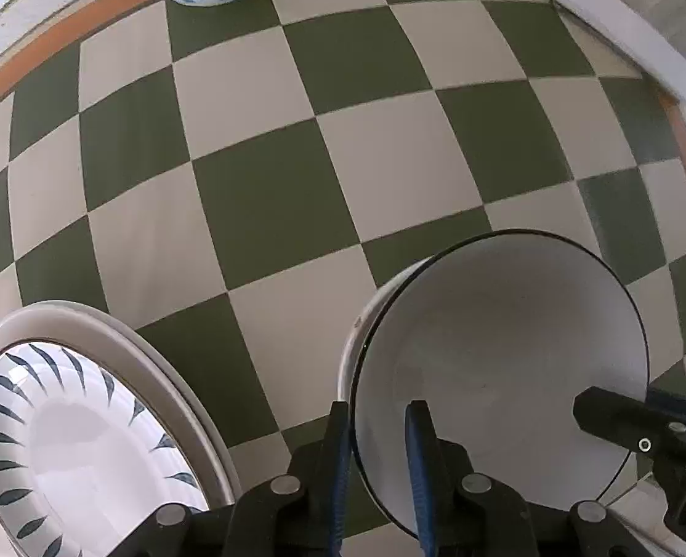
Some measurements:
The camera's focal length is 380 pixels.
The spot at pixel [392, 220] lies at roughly 204 millimetres from the camera.
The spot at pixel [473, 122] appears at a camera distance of 211 millimetres.
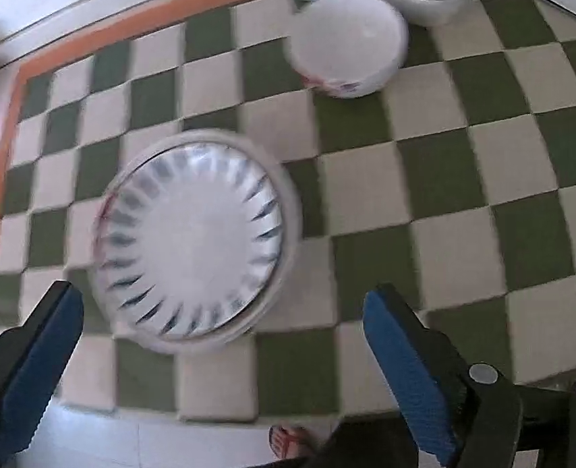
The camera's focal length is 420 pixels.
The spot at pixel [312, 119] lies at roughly 414 millimetres from the camera.
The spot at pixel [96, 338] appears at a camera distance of 407 millimetres.
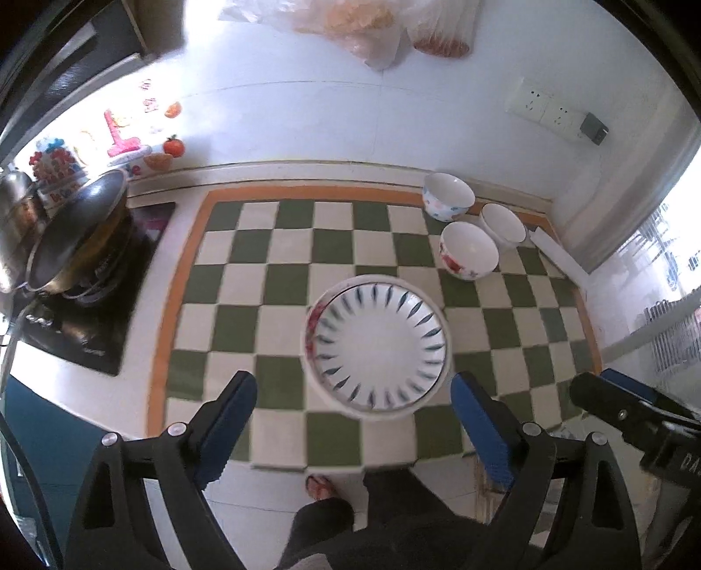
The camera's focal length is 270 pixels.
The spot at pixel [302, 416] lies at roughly 336 millimetres from the camera.
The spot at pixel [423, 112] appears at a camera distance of 425 millimetres.
